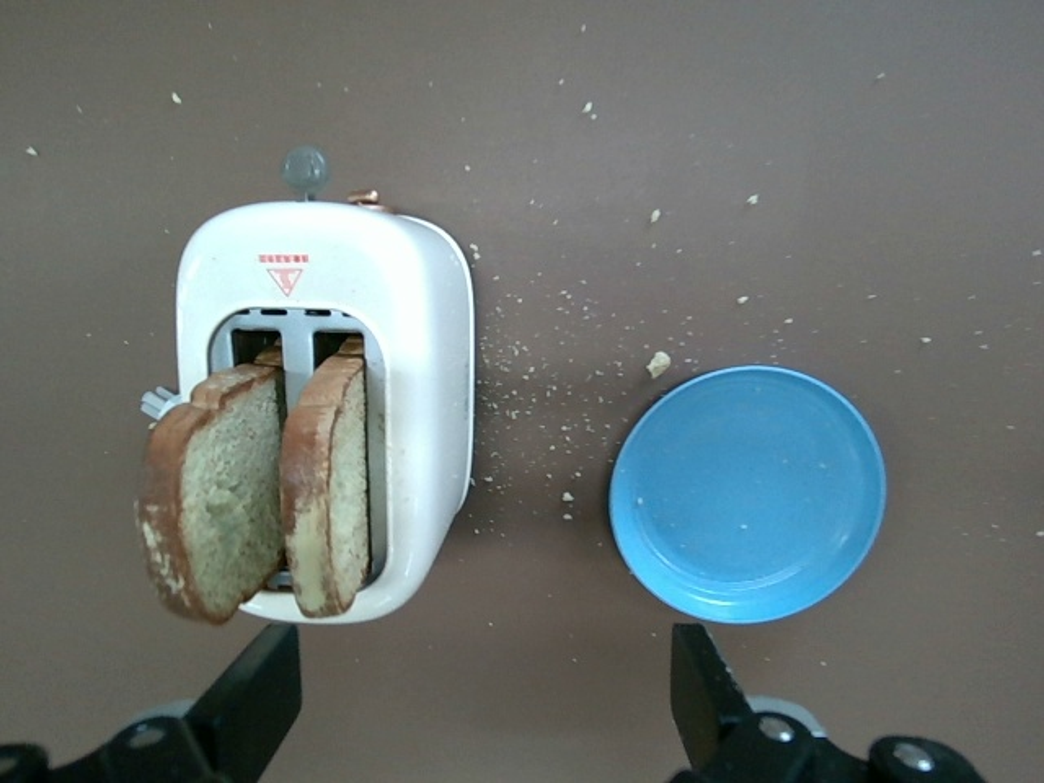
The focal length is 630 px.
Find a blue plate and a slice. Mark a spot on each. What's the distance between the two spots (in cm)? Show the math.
Blue plate: at (747, 488), depth ≈ 47.4 cm
Slice: at (207, 501), depth ≈ 26.7 cm
Gap in the image plane ≈ 30.2 cm
Depth gap = 47.4 − 26.7 = 20.7 cm
Straight-line distance = √(gap in the image plane² + depth gap²) = √(30.2² + 20.7²) = 36.6 cm
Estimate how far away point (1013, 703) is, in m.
0.51
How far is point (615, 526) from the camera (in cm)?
46.2
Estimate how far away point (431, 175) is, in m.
0.44
